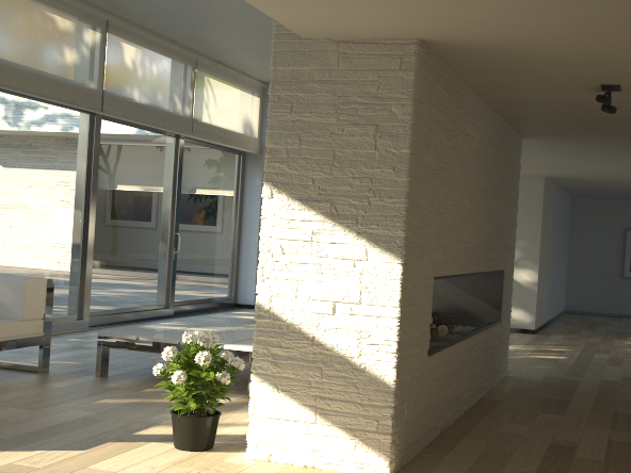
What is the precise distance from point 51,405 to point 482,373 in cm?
284

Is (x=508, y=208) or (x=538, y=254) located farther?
(x=538, y=254)

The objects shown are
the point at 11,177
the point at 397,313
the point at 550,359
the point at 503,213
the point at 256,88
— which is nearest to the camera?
the point at 397,313

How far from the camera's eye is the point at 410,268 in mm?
4284

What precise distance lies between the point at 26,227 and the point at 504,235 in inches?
161

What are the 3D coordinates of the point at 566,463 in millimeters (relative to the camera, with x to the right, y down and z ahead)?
(1248, 1131, 4638)

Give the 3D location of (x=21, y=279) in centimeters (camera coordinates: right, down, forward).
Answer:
(-192, 28, 628)

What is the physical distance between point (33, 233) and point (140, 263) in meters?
2.03

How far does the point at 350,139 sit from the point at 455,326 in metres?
3.26

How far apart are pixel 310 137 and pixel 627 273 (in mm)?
12319

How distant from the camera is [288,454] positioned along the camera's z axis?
4334 millimetres

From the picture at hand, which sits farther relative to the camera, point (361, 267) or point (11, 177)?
point (11, 177)

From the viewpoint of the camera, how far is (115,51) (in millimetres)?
9304

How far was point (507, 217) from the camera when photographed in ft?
23.4

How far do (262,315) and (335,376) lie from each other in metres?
0.44

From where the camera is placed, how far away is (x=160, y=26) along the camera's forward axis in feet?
31.5

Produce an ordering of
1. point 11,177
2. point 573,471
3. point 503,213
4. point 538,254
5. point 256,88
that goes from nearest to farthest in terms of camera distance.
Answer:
point 573,471 → point 503,213 → point 11,177 → point 538,254 → point 256,88

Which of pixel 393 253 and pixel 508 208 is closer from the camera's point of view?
pixel 393 253

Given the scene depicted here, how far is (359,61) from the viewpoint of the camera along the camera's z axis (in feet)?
13.9

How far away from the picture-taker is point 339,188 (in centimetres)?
427

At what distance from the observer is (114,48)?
30.4 feet

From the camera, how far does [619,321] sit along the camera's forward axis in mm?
14627

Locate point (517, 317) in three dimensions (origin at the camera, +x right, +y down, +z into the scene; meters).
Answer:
(2.50, 1.01, 11.59)
